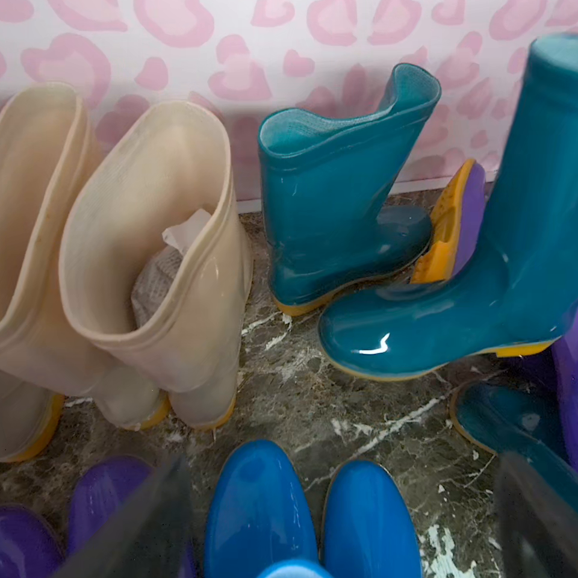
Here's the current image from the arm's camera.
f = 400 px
1. For someone standing across from the camera and looking straight back at it, is the purple boot seen at column 2, row 555 to the left or right of the bright blue boot seen at column 372, row 557?
Right.
2. Is it accurate to tell a viewer of this photo that the bright blue boot seen at column 372, row 557 sits on the left side of the purple boot seen at column 2, row 555?
No.
